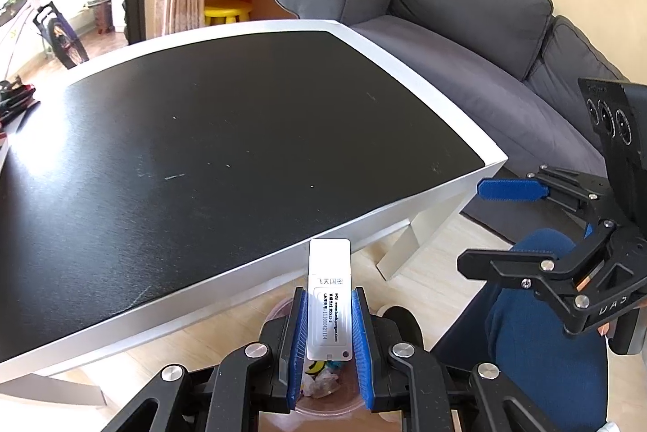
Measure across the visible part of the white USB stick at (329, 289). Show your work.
Actual size ≈ 5.6 cm
Opposite edges: (329, 239), (329, 360)
Size in the image = 360 − 239 = 121 px
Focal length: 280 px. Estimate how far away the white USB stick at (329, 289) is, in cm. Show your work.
Depth = focal length × actual size ÷ size in the image = 280 × 5.6 ÷ 121 = 13.0 cm
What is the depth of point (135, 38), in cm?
93.9
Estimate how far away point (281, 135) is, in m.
0.268
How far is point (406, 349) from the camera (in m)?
0.076
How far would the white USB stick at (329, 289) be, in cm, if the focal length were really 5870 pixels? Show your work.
Depth = focal length × actual size ÷ size in the image = 5870 × 5.6 ÷ 121 = 271.7 cm
